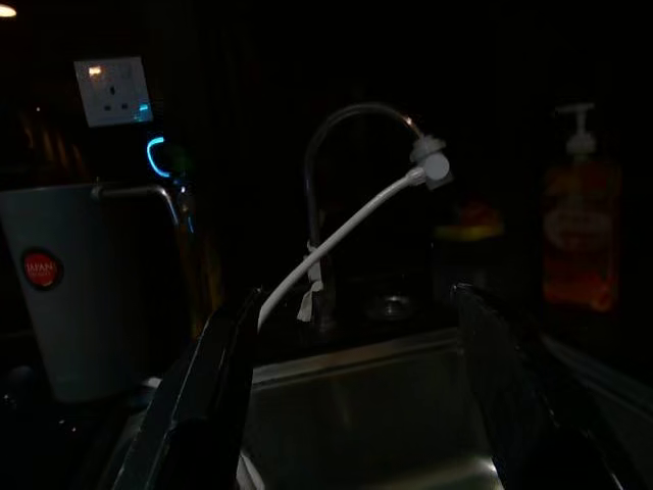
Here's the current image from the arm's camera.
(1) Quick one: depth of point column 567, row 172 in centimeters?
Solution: 54.0 centimetres.
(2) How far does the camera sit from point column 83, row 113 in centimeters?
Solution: 53.0 centimetres.
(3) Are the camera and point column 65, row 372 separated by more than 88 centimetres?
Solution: No.
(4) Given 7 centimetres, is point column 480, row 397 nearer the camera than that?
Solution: No.
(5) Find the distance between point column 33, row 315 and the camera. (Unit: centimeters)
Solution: 43.7 centimetres.
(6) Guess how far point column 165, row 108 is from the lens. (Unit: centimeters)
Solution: 54.9 centimetres.
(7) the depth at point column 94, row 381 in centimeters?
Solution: 45.1 centimetres.
